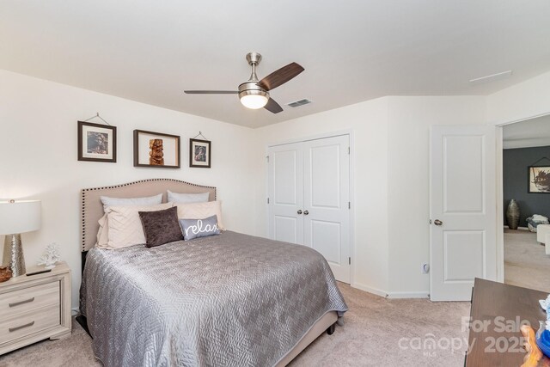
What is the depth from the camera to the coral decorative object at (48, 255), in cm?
230.1
